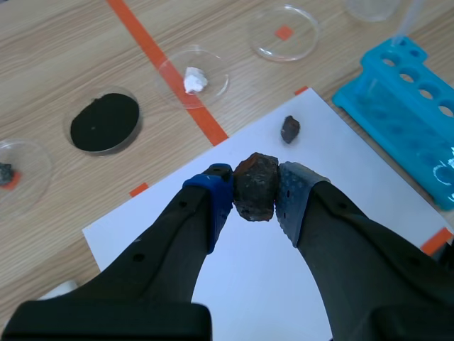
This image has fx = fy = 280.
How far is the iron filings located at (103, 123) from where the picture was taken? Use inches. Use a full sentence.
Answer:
In this image, the depth of the iron filings located at (103, 123) is roughly 12.7 in.
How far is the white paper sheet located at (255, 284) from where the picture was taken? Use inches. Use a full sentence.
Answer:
In this image, the depth of the white paper sheet located at (255, 284) is roughly 10.0 in.
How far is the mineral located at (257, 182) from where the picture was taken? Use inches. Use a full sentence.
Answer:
In this image, the depth of the mineral located at (257, 182) is roughly 5.3 in.
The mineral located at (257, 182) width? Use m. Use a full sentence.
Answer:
The mineral located at (257, 182) has a width of 0.022 m.
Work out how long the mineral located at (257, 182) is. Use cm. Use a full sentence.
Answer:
The maximum extent of the mineral located at (257, 182) is roughly 3.5 cm.
